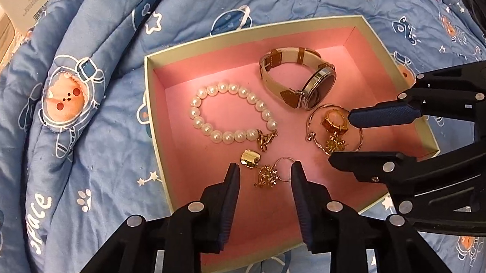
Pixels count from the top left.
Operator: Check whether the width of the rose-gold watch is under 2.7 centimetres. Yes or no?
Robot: no
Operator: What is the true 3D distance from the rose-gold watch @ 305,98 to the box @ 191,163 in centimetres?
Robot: My estimate is 10.0 centimetres.
